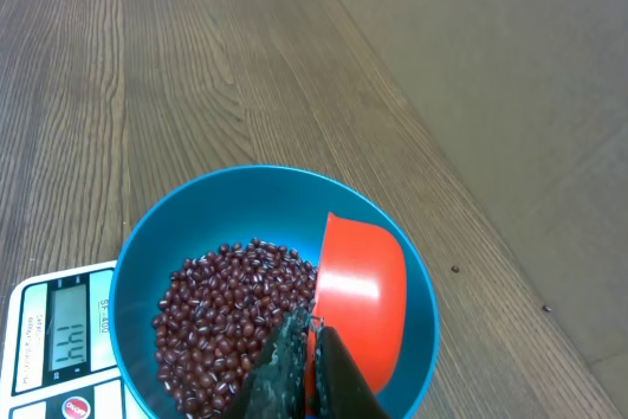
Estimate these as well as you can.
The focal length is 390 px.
left or right from the jaws to the scale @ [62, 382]: left
tool tip to the blue bowl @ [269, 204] along axis (millimeters): 168
the scale depth value (millimeters): 215
